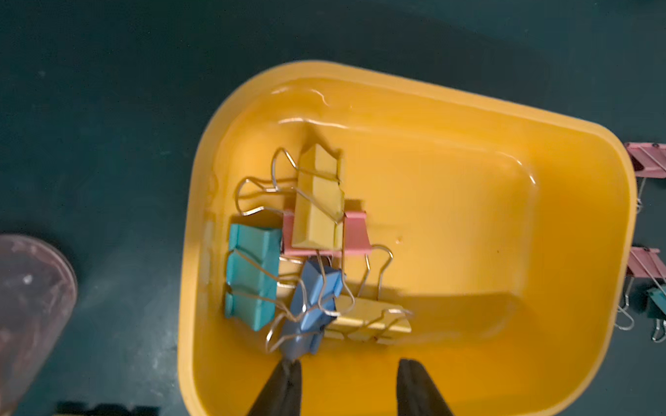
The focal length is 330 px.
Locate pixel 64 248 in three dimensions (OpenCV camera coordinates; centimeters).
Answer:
(-13.7, 1.9, 17.8)

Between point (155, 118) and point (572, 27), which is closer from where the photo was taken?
point (155, 118)

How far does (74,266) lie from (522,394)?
0.263 meters

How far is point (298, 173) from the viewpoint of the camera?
187 millimetres

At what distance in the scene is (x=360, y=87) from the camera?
140mm

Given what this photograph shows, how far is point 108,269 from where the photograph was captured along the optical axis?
18.4 centimetres

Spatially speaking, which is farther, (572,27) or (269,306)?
(572,27)

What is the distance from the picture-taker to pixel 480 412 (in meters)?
0.186

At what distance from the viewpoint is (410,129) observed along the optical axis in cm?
20.4

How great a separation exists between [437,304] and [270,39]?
0.196m

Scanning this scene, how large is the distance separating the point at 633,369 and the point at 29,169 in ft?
1.620

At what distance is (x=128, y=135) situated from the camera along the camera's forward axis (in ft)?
0.576

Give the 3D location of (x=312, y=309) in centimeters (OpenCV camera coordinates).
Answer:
(-1.1, 5.3, 19.0)

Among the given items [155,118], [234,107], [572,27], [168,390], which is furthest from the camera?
[572,27]

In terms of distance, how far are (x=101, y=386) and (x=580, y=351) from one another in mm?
284

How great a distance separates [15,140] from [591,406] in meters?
0.468

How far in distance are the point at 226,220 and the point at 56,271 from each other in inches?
3.10

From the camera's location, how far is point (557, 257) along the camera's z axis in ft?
0.731

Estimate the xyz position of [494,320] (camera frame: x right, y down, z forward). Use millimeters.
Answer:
(123, 79, 248)

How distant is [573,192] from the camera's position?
8.23 inches

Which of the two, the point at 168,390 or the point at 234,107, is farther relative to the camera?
the point at 168,390

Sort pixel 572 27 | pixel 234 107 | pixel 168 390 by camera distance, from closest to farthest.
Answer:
pixel 234 107, pixel 168 390, pixel 572 27

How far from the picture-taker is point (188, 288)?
13.0cm
